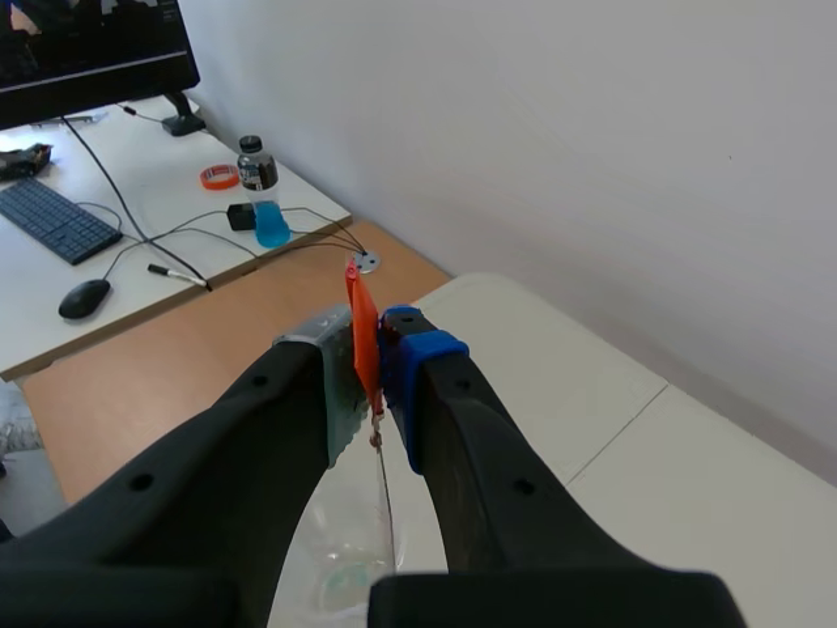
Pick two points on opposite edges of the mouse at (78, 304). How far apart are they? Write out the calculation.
Real size ≈ 9.8 cm
Edge pixels: (65, 318), (103, 279)
Size in pixels = sqrt((103 - 65)^2 + (318 - 279)^2) = 54 px
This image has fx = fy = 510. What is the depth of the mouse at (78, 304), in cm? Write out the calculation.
Distance = focal length * real size / size in pixels = 510 * 9.8 / 54 = 92.6 cm
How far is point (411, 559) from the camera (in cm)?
41.6
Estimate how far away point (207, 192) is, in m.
1.201
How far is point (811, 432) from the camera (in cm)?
59.9
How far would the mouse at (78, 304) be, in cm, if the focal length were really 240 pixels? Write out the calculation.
Distance = focal length * real size / size in pixels = 240 * 9.8 / 54 = 43.6 cm
